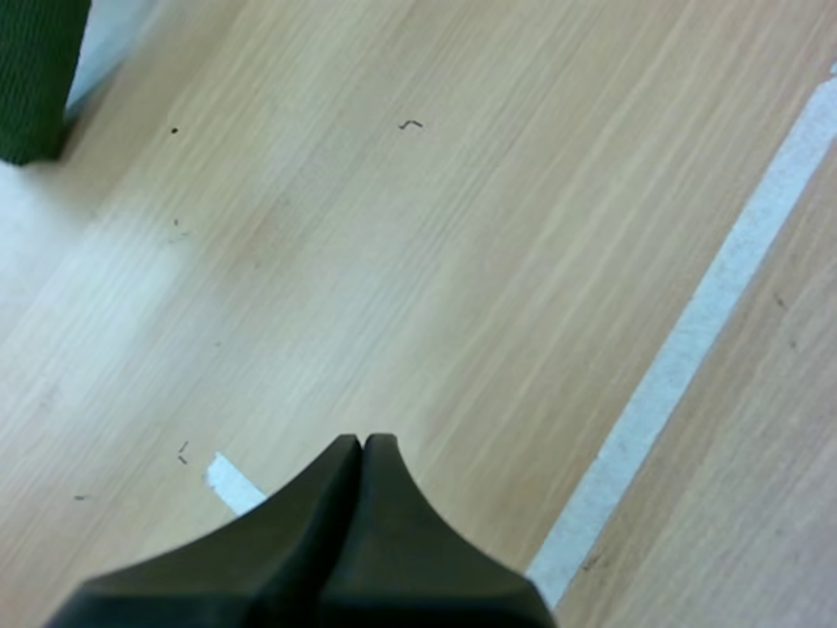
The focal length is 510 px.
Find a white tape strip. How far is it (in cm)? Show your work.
Position in the image: (573, 535)
Opposite edges: (672, 330), (708, 351)
Size in pixels = sqrt((708 - 672)**2 + (351 - 330)**2) = 42 px
Real size ~ 1.2 cm
Depth = focal length * real size / size in pixels = 510 * 1.2 / 42 = 14.6 cm
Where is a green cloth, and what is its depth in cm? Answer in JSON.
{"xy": [42, 32], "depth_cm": 23.4}
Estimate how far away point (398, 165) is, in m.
0.20
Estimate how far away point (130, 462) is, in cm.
20.0
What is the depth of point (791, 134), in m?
0.16
